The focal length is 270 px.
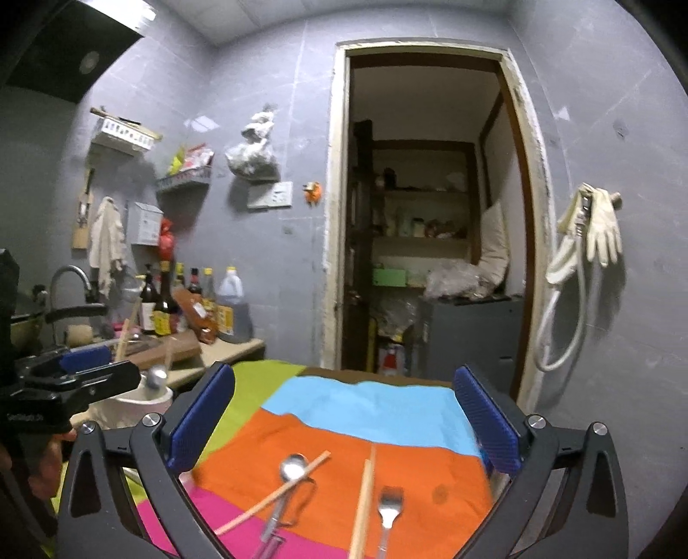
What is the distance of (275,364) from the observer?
2.050 ft

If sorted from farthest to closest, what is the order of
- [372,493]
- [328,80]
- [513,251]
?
[513,251]
[328,80]
[372,493]

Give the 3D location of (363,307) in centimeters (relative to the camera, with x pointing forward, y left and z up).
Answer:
(161.8, -13.4, -12.3)

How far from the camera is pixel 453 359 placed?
1.084 meters

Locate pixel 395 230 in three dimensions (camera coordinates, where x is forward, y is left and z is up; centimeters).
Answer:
(203.6, -42.9, 45.1)

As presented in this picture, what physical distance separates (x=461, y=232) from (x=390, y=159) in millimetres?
839

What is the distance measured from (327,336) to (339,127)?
0.719 metres

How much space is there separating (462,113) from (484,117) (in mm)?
277

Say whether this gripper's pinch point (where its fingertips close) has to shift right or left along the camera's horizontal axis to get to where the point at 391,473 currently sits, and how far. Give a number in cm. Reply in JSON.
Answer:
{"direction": "right", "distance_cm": 6.3}

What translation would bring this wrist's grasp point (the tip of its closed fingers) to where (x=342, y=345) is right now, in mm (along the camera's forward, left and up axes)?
(768, -2, -163)

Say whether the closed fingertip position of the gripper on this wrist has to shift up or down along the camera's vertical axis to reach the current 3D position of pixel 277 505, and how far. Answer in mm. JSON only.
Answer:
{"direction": "down", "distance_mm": 200}

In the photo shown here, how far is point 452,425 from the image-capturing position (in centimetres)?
35.7

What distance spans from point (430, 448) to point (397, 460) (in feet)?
0.171

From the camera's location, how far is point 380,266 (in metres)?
2.088

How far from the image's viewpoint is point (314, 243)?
2.749 feet

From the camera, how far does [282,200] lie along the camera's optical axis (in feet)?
2.775

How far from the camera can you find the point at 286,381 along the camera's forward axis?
0.515m

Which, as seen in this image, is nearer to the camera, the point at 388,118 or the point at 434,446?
the point at 434,446

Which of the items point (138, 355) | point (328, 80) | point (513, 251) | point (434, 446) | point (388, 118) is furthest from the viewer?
point (388, 118)

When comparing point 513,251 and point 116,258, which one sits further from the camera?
point 513,251

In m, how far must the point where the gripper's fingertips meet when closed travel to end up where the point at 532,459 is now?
0.098

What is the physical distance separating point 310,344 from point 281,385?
36.2 centimetres

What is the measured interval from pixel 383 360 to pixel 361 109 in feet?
6.464

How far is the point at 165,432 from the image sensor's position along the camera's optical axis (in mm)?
60

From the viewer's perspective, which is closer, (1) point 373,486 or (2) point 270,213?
(1) point 373,486

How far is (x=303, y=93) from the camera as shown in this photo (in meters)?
0.819

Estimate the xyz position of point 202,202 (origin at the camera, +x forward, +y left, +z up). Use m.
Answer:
(0.936, 0.568, 0.345)
